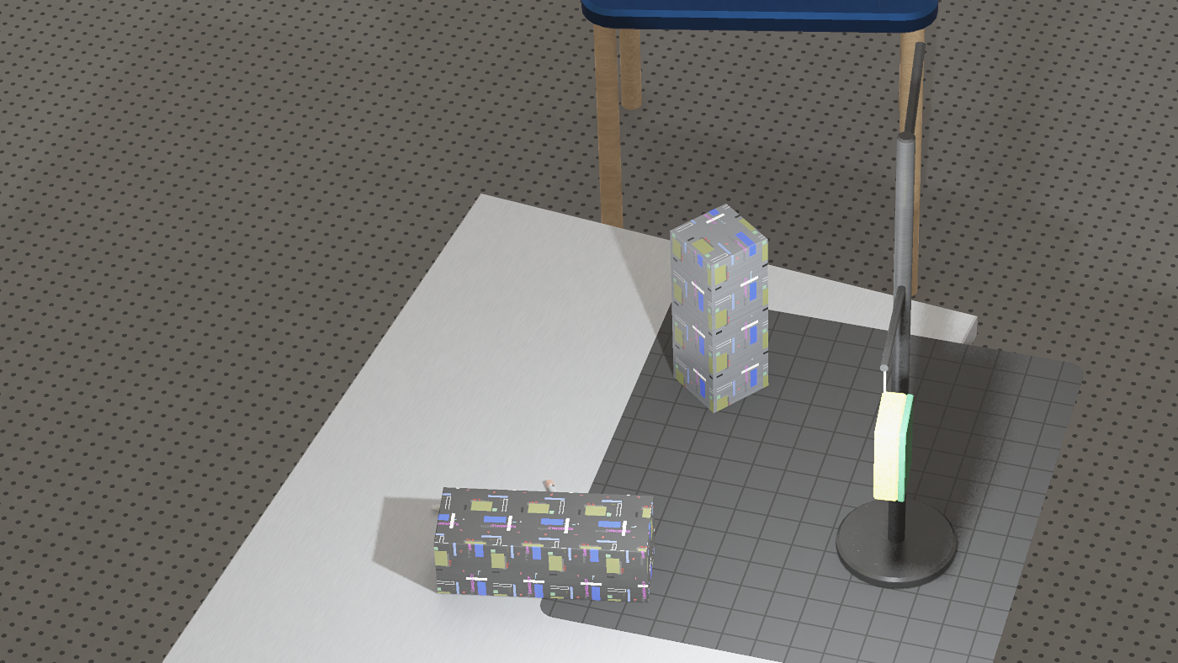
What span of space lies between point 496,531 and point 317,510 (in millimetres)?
224

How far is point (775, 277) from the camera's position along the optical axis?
4.268 meters

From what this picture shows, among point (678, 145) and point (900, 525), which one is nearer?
point (900, 525)

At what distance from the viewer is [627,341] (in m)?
4.200

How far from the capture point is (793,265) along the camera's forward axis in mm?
5298

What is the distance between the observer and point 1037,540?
490.3 centimetres

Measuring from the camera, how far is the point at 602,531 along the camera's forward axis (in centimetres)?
389.2

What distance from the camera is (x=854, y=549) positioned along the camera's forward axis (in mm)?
3940

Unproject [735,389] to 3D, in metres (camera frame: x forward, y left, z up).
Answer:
(4.113, -0.149, -0.059)

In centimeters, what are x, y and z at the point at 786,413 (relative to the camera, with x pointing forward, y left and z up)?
(410.9, -20.0, -8.3)

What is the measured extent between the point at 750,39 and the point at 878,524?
1802 millimetres

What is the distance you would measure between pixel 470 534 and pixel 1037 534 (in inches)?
47.69

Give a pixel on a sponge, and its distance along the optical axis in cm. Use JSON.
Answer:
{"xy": [893, 446], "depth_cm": 361.3}

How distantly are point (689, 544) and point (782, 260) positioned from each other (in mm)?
1377

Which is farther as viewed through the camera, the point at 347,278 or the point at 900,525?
the point at 347,278

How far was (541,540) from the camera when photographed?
3885 mm

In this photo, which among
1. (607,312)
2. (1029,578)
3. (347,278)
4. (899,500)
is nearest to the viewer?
(899,500)

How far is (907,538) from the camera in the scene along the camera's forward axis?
12.956 feet
